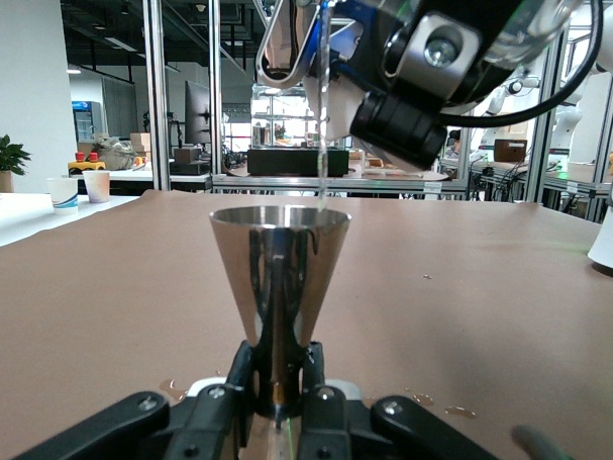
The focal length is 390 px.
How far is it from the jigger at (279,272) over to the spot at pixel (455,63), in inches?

5.0

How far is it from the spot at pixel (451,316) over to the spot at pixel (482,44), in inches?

12.5

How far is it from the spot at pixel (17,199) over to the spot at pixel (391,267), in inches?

42.8

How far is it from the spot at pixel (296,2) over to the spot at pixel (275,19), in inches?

0.8

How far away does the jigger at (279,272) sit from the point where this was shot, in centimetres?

11.0

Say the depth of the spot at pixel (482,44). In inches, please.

6.5

